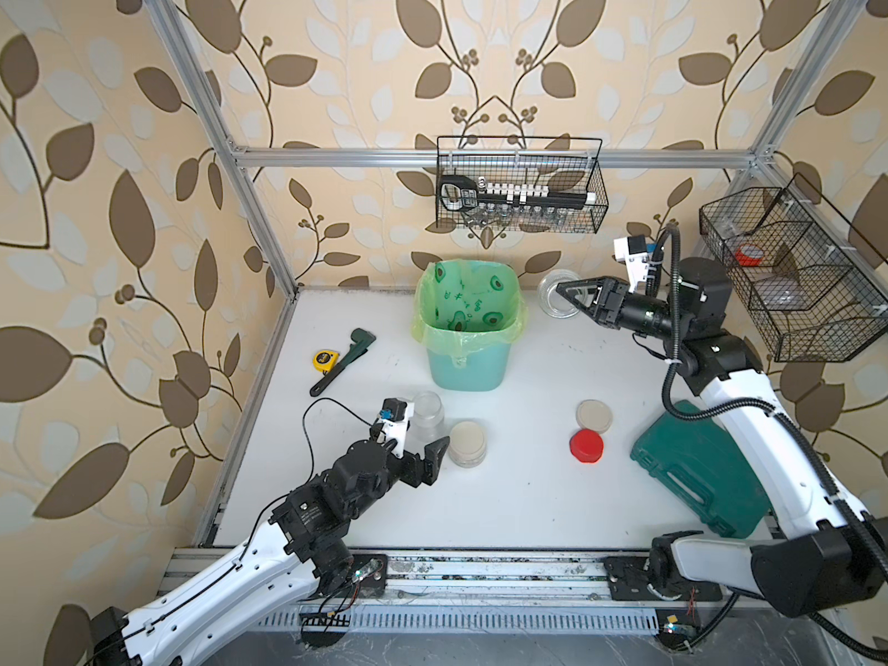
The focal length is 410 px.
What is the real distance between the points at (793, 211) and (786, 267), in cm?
10.8
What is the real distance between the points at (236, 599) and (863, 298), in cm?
100.9
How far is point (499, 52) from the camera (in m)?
0.784
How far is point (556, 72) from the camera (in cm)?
80.8
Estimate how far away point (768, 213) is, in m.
0.860
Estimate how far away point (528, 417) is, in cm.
96.1
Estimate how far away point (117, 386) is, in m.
0.655
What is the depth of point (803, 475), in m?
0.423
